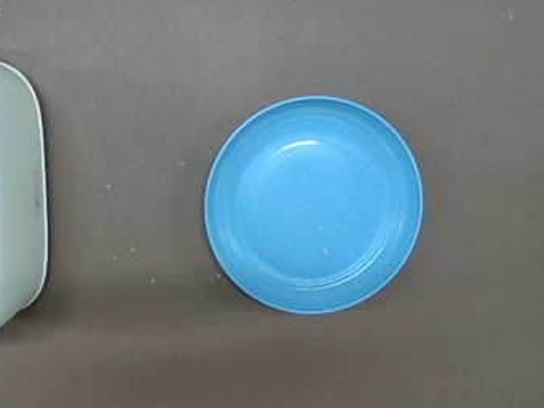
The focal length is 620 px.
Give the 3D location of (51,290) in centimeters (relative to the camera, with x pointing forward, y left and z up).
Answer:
(57.1, 21.1, -8.3)

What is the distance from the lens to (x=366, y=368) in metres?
0.62

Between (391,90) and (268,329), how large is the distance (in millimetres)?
252

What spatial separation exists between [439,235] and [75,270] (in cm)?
34.9

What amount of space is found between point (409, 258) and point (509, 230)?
0.10m

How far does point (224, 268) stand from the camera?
56.5 centimetres

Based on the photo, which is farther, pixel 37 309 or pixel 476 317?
pixel 476 317

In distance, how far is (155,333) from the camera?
0.59 meters

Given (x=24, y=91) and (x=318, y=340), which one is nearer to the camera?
(x=24, y=91)

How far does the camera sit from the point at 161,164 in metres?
0.57

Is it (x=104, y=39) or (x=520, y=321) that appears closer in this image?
(x=104, y=39)

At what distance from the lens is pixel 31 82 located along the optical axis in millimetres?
550

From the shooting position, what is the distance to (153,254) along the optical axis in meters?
0.58

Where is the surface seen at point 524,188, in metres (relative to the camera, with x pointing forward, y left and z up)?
(0.616, -0.236, 0.013)

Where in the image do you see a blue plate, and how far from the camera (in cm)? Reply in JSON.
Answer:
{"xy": [315, 204], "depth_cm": 58.7}

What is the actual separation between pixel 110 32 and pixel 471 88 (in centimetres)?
33.4

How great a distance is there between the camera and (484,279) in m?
0.62

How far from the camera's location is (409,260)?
61.0 cm
